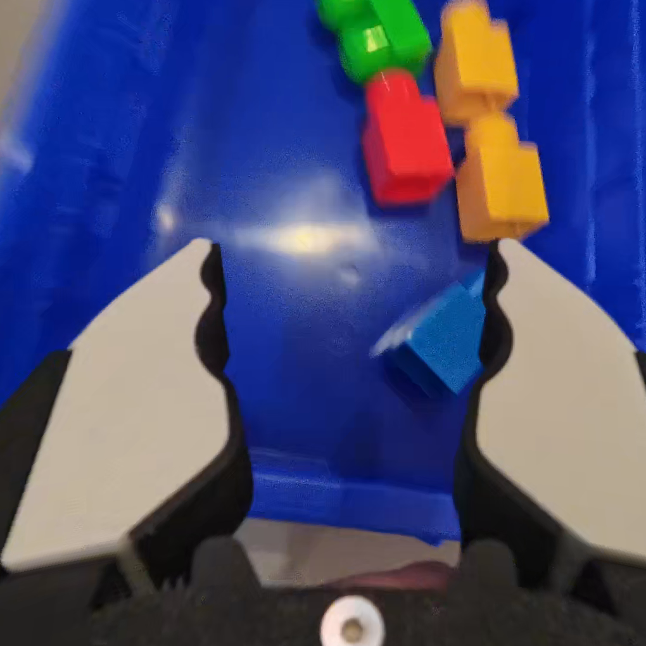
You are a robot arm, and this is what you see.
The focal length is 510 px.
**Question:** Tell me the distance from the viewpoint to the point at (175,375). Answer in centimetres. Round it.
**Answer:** 9 centimetres.

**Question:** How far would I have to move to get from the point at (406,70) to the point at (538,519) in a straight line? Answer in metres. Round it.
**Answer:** I get 0.25 metres.

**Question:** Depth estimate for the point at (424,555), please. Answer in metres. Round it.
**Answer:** Its depth is about 0.23 metres.

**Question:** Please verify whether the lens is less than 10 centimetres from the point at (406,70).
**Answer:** No

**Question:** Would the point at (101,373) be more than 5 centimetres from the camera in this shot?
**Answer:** Yes

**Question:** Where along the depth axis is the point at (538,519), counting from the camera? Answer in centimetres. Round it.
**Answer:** About 6 centimetres.

